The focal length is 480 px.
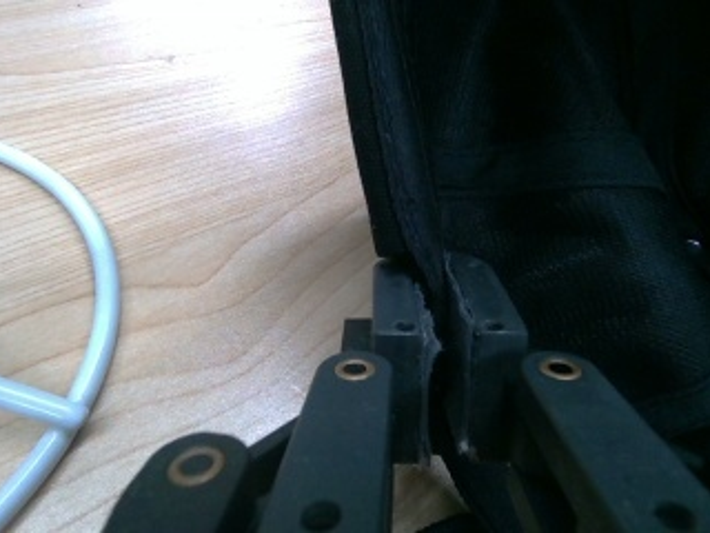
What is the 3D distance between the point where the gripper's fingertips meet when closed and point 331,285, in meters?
0.034

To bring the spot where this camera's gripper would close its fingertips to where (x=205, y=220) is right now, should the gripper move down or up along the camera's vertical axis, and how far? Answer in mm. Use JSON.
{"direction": "up", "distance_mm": 20}

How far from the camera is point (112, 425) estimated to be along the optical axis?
107 mm

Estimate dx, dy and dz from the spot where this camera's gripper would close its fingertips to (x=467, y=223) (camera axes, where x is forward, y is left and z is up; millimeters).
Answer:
(17, -15, 18)

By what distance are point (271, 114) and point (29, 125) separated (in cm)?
7.5

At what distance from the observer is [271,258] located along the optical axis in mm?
139

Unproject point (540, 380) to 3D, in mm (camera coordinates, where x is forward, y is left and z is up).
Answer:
(67, -26, -16)

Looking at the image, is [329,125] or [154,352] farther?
[329,125]

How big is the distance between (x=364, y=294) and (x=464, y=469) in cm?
6.0

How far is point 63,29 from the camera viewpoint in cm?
18.1

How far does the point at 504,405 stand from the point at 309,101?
14.2cm

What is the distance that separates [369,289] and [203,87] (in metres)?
0.100

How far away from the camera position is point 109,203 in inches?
5.52

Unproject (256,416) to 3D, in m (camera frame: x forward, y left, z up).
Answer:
(0.113, 0.023, -0.035)

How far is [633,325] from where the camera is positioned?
0.334 feet

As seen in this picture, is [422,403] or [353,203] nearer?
[422,403]

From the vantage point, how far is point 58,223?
0.439ft

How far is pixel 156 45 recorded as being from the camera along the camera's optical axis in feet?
0.606

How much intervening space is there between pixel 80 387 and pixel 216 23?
15.7 centimetres

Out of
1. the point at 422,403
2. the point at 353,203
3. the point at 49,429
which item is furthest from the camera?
the point at 353,203

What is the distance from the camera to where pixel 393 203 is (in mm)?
89

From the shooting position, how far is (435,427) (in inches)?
3.51

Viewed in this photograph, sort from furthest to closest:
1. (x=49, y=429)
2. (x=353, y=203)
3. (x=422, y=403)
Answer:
(x=353, y=203)
(x=49, y=429)
(x=422, y=403)

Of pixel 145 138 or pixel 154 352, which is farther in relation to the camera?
pixel 145 138

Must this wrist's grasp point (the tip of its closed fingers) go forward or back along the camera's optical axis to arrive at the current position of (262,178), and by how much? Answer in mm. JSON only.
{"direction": "forward", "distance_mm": 44}

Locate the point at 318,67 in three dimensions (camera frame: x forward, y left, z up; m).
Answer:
(0.195, 0.015, 0.081)
